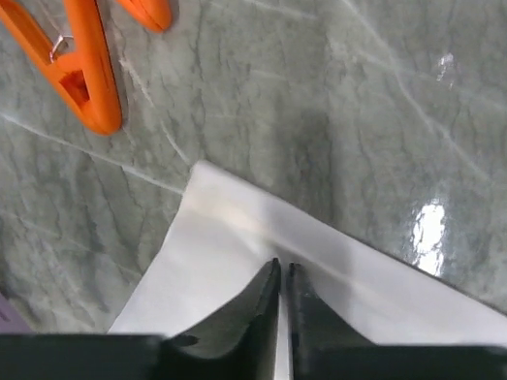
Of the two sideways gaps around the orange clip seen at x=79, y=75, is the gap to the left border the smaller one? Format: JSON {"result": "yes"}
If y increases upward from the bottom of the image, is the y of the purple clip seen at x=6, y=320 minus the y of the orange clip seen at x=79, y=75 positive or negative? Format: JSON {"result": "negative"}
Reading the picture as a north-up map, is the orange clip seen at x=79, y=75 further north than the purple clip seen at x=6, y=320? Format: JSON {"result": "yes"}
